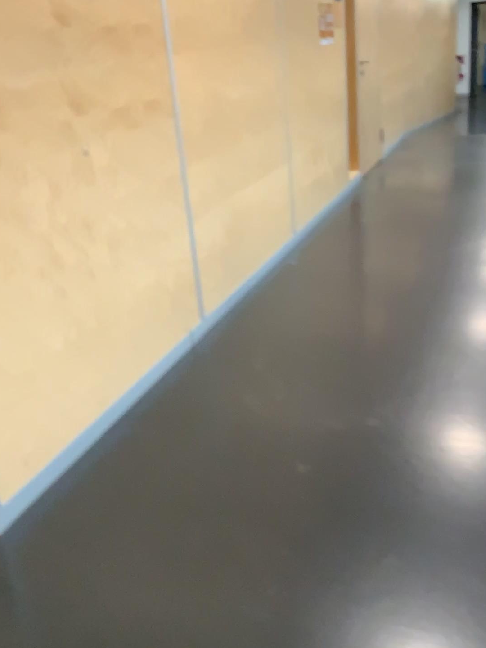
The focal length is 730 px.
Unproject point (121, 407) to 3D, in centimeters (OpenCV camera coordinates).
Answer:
(-49, 34, 293)

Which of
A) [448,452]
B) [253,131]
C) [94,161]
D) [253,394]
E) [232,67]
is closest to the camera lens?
[448,452]

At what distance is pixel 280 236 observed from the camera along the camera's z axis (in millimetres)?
4711

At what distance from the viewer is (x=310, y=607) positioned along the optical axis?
73.5 inches

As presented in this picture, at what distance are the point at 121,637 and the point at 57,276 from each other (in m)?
1.20

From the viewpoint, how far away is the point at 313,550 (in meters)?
2.08

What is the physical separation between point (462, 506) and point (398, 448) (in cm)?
39

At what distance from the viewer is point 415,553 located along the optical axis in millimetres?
2015

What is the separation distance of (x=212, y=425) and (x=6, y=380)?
2.89 feet

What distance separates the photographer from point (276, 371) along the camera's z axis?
10.6ft

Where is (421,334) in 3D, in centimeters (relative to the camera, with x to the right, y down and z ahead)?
(85, 5, 346)

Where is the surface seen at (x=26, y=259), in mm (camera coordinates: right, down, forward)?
(-692, -206, 2329)

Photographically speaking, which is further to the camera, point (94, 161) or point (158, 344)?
point (158, 344)

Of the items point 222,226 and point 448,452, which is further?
point 222,226

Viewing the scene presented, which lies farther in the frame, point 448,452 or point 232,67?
point 232,67

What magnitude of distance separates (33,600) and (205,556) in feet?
1.61

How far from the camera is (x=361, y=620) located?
1804 mm

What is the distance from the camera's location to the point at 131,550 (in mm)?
2161

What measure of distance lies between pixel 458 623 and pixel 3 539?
4.48ft

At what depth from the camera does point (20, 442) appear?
7.70 feet

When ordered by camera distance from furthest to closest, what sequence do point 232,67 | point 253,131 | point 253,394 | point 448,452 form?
1. point 253,131
2. point 232,67
3. point 253,394
4. point 448,452

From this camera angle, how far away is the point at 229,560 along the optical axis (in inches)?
81.8

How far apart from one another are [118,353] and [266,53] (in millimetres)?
2261
